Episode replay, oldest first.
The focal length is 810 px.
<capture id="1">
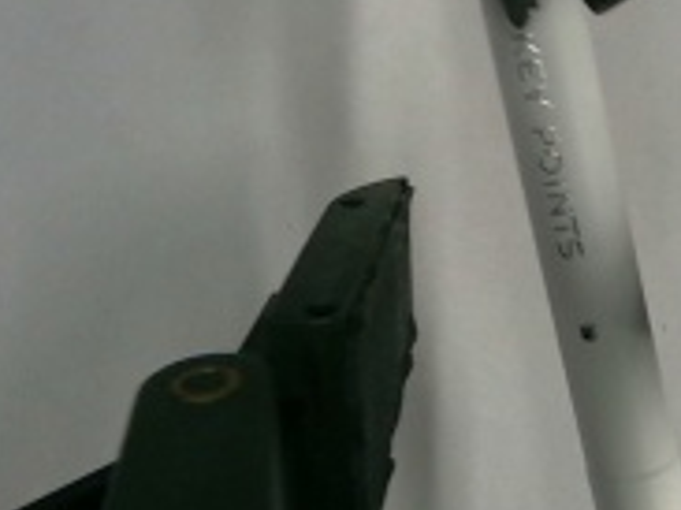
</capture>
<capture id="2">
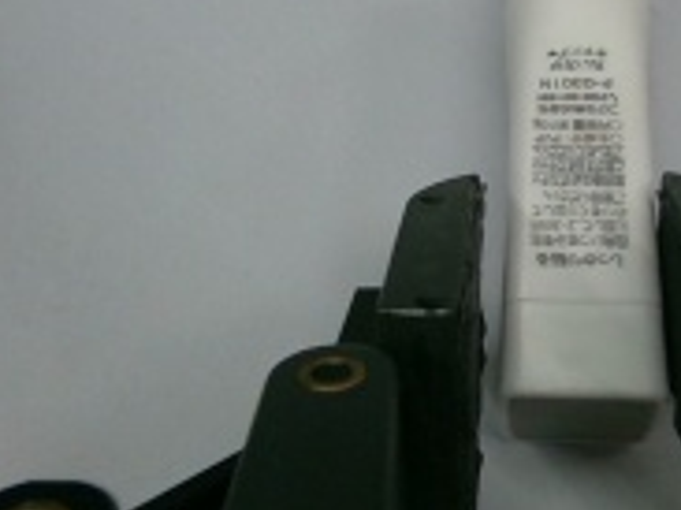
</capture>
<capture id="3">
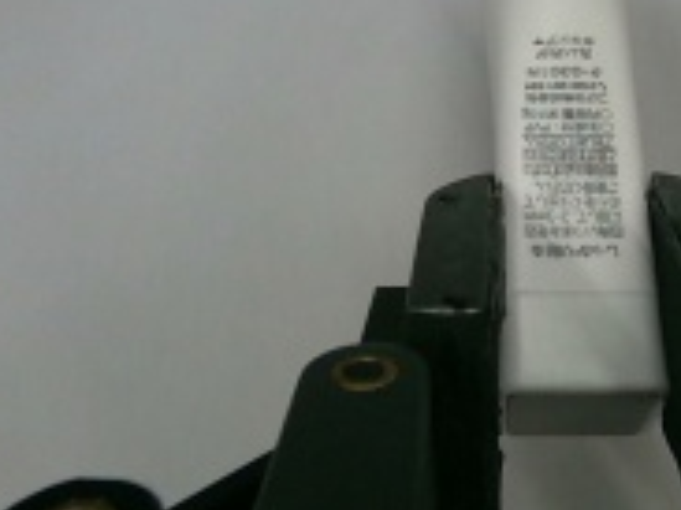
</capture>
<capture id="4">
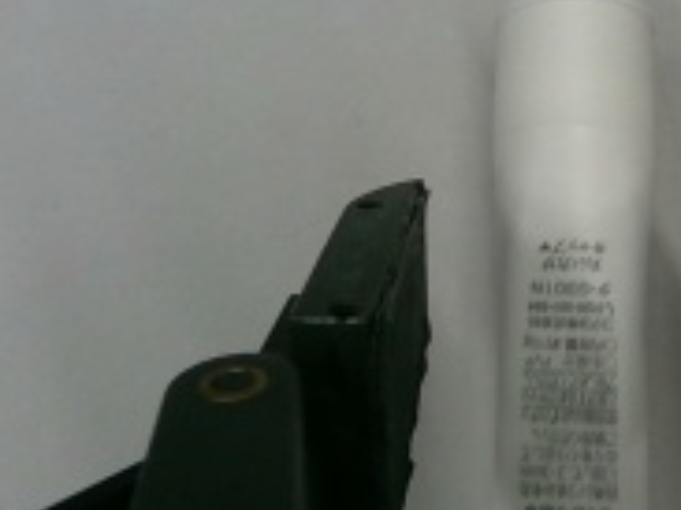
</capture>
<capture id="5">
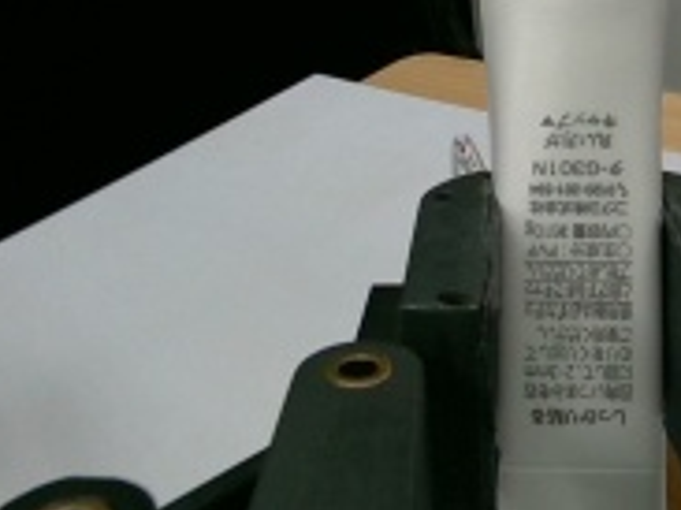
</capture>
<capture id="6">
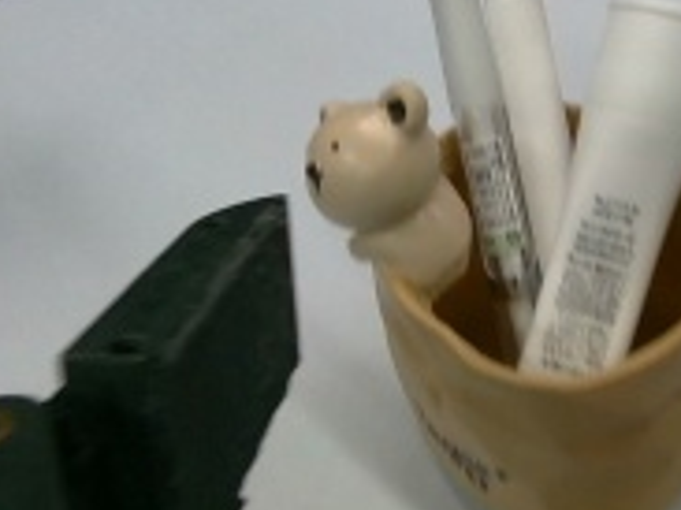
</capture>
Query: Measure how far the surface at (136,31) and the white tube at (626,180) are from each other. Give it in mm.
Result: 338
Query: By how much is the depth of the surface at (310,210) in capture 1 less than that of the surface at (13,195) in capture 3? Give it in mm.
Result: 24
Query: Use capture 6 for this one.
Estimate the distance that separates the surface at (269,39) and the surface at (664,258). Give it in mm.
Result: 259
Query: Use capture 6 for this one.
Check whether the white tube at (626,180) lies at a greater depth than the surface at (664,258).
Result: No.
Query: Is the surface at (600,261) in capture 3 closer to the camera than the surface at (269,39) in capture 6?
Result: Yes.
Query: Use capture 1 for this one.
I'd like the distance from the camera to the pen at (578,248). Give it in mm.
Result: 96
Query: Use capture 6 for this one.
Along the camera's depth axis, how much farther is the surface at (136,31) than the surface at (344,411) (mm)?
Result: 189
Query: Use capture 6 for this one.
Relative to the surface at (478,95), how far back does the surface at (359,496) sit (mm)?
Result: 56
